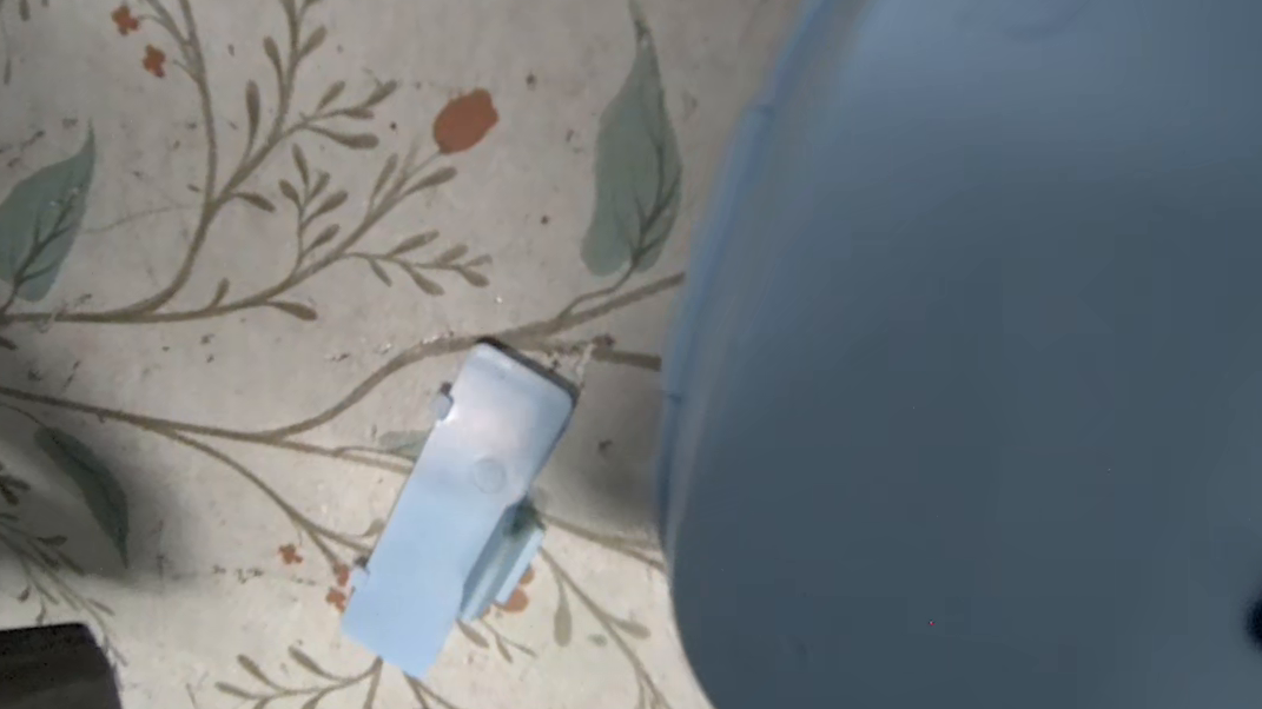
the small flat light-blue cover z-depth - 12.8 centimetres
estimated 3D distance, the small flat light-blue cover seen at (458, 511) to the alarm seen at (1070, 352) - 8.8 centimetres
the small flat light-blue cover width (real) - 2.3 centimetres
